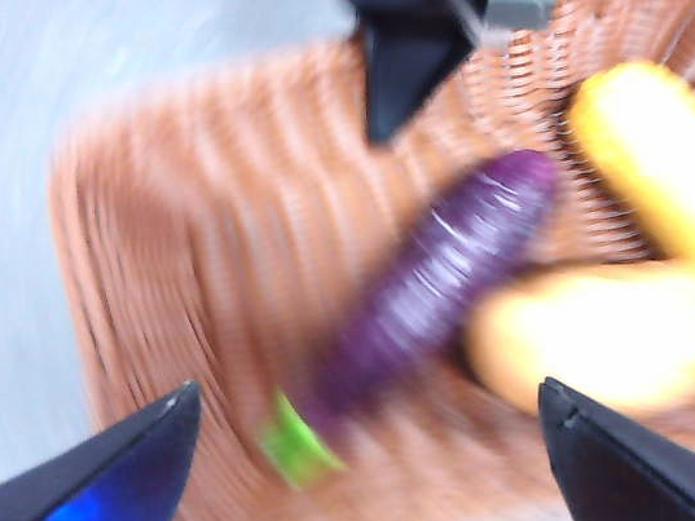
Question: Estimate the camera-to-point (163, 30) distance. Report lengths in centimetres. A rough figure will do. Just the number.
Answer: 51

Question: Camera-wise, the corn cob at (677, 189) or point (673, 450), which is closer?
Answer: point (673, 450)

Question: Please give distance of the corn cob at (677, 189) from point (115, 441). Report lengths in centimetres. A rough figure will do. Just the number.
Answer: 27

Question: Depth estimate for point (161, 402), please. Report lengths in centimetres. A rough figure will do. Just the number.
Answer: 10

